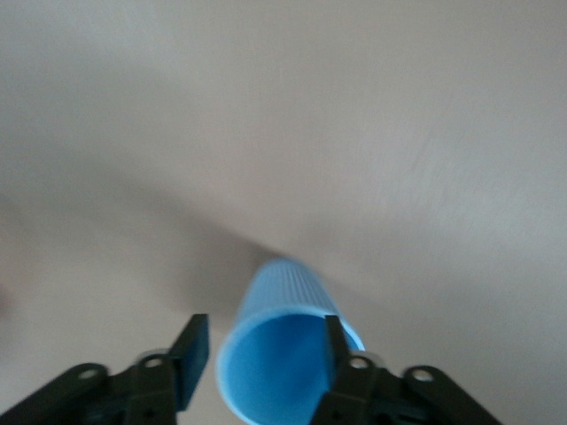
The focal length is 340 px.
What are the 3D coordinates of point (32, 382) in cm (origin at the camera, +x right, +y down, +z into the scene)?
(-21.7, 14.2, 29.2)

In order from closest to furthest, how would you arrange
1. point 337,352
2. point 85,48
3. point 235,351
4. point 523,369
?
1. point 337,352
2. point 235,351
3. point 85,48
4. point 523,369

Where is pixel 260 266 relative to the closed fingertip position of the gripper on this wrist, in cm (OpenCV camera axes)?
(-1.1, -2.2, 11.2)

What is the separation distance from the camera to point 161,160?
0.26 m

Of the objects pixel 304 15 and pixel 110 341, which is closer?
pixel 304 15

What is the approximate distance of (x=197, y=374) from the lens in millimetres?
140

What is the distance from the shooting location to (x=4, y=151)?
0.816ft

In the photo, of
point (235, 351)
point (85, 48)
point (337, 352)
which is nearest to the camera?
point (337, 352)

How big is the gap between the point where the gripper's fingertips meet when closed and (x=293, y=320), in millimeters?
98

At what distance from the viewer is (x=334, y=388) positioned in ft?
0.32

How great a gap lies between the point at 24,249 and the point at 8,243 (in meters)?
0.01

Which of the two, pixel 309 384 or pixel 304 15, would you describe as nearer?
pixel 309 384

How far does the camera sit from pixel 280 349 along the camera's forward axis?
229 mm

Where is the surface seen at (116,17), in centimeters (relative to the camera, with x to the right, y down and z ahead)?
(-11.6, -13.6, 23.2)

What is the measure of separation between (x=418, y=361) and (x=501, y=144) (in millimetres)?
193

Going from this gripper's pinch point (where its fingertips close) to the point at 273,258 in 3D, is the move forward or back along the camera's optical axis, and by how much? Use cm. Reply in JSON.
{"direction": "forward", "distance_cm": 11.1}

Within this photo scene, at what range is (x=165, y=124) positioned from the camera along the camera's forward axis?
0.25 metres

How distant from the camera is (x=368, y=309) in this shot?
287mm

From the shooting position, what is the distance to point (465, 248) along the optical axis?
0.913 ft

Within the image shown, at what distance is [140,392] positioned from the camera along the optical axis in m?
0.09

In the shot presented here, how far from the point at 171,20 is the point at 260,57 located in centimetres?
6.5

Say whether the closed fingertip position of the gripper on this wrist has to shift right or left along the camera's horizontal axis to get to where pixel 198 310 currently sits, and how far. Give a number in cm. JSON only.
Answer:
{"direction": "left", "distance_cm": 6.2}

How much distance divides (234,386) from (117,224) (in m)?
0.16

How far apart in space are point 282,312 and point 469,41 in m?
0.23

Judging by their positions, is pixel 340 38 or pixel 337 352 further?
pixel 340 38

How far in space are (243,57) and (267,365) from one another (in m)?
0.21

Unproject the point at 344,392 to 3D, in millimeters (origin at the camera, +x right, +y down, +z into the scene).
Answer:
(16, 49, 94)
